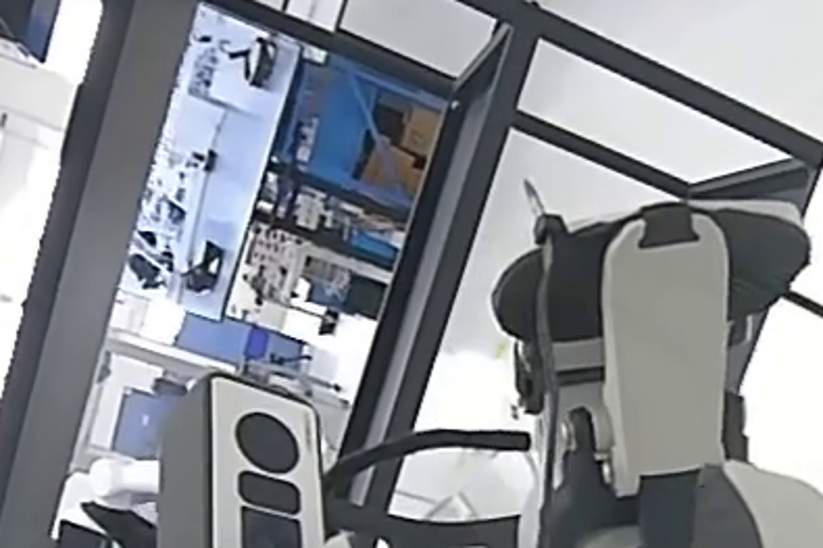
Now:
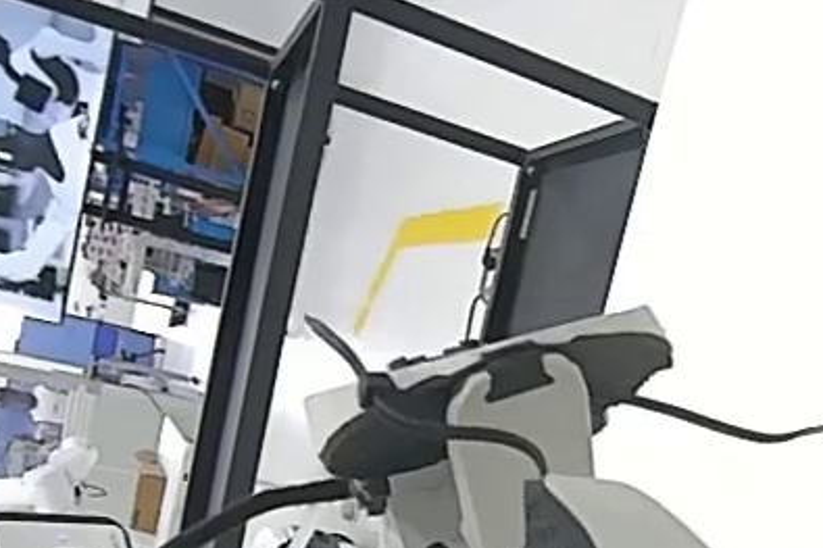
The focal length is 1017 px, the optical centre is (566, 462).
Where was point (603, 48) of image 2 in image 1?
[775, 90]
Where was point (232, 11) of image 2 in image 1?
[411, 38]
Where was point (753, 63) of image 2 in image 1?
out of view
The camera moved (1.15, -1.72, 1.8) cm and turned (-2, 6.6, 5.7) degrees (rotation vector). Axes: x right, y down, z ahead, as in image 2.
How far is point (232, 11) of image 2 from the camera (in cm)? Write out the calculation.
Match in image 1: (411, 38)
Lens distortion: too large to triangulate
Depth: about 360.3 cm
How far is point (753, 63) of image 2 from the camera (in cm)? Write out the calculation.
Match in image 1: out of view, so can't triangulate
Depth: about 52.2 cm
